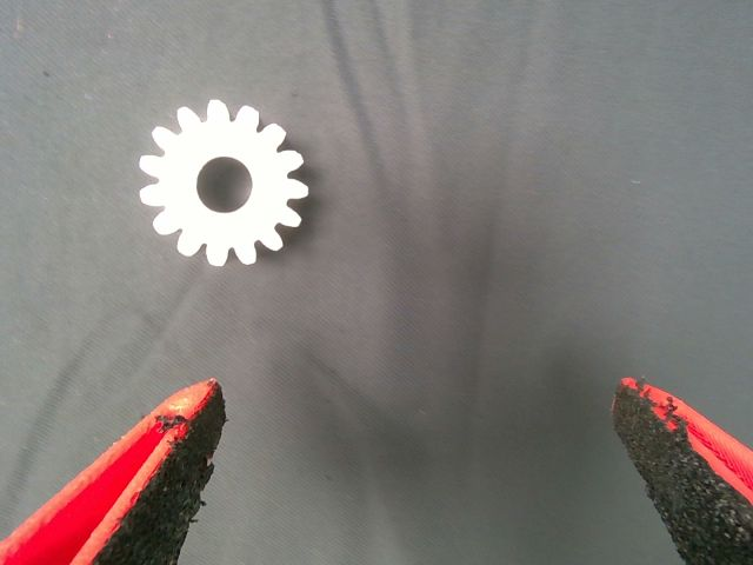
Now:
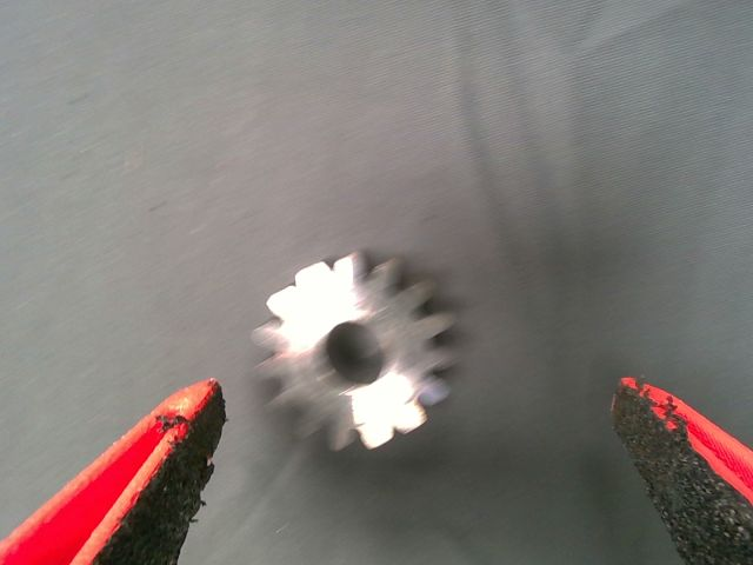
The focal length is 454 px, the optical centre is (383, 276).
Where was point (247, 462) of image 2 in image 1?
[139, 311]
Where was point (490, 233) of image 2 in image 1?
[344, 109]
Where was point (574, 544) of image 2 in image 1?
[418, 369]
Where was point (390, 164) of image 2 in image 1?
[259, 46]
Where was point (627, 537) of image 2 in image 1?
[458, 361]
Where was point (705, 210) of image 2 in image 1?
[511, 97]
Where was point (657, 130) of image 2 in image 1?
[474, 30]
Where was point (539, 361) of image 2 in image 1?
[386, 218]
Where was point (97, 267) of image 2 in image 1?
out of view
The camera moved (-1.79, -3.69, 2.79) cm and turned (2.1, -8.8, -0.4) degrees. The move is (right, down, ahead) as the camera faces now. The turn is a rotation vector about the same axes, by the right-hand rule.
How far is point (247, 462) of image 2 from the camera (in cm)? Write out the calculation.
In image 1: (139, 311)
Lens distortion: small
Corrected for the turn = (139, 311) rotated by (-2.1, 8.8, 0.4) degrees = (222, 324)
Parallax in y = 324 − 462 = -138 px
Pixels from centre = 324 − 276 = 48 px
Depth = (focal length × move down − pixels from centre × move ahead) ÷ parallax = (454 × (-3.69) − 48 × 2.79) ÷ (-138) = (-1675.26 − 133.92) ÷ (-138) = -1809.18 ÷ (-138) = 13.1 cm
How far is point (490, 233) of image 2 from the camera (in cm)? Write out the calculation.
In image 1: (344, 109)
Lens distortion: small
Corrected for the turn = (344, 109) rotated by (-2.1, 8.8, 0.4) degrees = (415, 128)
Parallax in y = 128 − 233 = -105 px
Pixels from centre = 128 − 276 = -148 px
Depth = (focal length × move down − pixels from centre × move ahead) ÷ parallax = (454 × (-3.69) − (-148) × 2.79) ÷ (-105) = (-1675.26 − (-412.92)) ÷ (-105) = -1262.34 ÷ (-105) = 12.0 cm
